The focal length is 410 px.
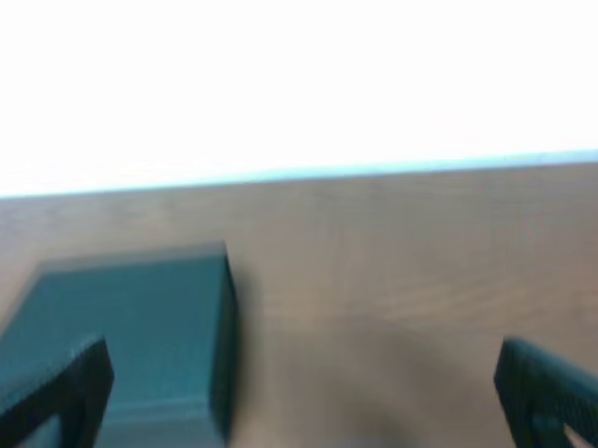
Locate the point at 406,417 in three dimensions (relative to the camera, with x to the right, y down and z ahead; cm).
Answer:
(9.4, 16.9, 35.2)

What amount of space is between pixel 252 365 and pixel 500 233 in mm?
366

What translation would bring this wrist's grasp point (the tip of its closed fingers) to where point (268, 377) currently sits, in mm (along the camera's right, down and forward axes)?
(-30, 116, 300)

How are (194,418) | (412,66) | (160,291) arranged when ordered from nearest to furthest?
1. (194,418)
2. (160,291)
3. (412,66)

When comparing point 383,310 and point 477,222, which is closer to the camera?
point 383,310

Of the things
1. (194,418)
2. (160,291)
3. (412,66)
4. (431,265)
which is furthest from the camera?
(412,66)

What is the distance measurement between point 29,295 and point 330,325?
30.4 centimetres

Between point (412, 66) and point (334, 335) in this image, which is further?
point (412, 66)

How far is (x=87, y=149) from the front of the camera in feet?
2.25

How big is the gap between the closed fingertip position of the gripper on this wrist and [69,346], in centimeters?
32.0

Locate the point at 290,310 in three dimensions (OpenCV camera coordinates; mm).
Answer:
(-9, 99, 462)

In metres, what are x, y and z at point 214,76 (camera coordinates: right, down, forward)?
(-0.127, -0.223, 0.608)

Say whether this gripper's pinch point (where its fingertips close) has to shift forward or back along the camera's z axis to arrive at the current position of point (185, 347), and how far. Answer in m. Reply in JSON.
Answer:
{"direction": "forward", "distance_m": 0.236}

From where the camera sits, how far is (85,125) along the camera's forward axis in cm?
66.0

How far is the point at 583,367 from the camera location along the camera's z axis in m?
0.37

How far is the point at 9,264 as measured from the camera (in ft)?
1.87

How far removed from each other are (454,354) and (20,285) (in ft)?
1.77

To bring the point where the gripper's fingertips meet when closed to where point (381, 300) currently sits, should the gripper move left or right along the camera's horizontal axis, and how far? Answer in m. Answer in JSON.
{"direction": "right", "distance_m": 0.094}

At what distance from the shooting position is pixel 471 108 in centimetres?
64.0

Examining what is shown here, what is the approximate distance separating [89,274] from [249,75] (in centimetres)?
36.7

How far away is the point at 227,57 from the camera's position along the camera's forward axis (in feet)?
1.94

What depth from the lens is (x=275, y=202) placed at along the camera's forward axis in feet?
2.11

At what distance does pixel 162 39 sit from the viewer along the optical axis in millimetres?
579

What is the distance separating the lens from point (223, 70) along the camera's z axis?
0.60m

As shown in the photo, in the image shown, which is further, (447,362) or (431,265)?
(431,265)

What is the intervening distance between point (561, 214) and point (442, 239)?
0.585 ft

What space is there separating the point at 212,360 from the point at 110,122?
493 mm
